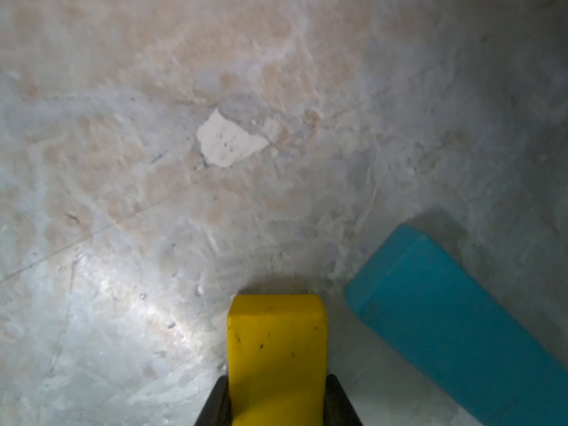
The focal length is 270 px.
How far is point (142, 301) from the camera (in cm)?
8.9
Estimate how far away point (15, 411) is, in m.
0.10
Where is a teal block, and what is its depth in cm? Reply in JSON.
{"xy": [424, 305], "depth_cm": 7.7}
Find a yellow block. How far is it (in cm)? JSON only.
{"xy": [278, 325], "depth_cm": 7.5}
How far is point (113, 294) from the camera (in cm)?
8.8
